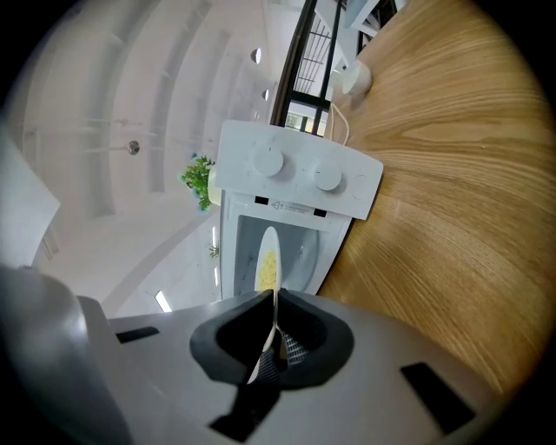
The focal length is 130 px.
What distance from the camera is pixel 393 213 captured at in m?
0.152

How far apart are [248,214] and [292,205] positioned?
77 millimetres

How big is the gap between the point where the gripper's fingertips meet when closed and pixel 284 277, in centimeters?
41.3

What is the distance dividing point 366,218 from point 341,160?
0.104m

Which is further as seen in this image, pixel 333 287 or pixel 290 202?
pixel 333 287

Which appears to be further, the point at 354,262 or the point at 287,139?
the point at 354,262

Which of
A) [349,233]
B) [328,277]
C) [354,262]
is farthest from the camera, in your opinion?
[328,277]

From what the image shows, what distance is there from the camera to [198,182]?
1.021 feet

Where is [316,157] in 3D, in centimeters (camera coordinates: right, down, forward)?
(5.1, -8.9, 15.6)

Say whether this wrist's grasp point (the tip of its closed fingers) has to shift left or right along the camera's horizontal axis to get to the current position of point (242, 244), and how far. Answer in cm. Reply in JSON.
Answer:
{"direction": "left", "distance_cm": 6.8}

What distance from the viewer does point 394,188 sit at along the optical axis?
0.152m

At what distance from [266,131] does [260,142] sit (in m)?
0.016

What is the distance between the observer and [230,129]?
141mm

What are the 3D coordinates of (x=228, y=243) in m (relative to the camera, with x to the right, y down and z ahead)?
(-0.095, 0.035, 0.246)

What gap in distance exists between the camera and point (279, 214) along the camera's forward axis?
0.222 metres

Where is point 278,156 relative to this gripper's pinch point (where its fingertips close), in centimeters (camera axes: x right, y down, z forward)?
(0.8, -13.5, 3.8)

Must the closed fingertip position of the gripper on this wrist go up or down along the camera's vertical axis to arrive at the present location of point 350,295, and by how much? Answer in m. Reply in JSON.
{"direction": "down", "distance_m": 0.074}

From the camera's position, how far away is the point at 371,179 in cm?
16.6

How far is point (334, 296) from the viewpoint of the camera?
253 mm

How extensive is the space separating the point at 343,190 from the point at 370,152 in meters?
0.137

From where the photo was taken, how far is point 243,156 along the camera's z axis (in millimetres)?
155

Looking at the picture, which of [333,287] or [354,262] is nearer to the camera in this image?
[354,262]

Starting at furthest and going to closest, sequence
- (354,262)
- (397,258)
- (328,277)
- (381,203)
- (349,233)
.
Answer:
1. (328,277)
2. (349,233)
3. (354,262)
4. (381,203)
5. (397,258)

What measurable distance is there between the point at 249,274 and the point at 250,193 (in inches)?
15.22

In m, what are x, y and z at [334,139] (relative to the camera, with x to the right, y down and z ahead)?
(0.198, -0.300, 0.386)

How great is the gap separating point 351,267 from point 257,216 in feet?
0.656

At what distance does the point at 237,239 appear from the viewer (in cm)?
24.6
